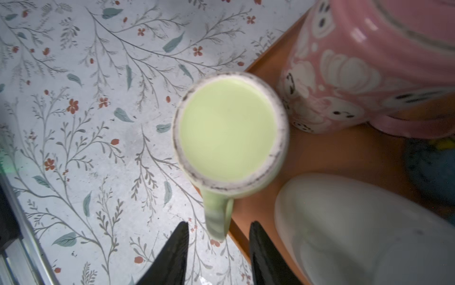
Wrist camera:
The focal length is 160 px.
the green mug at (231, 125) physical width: 5.5 centimetres
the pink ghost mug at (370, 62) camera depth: 6.9 centimetres
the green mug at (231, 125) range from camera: 8.0 centimetres
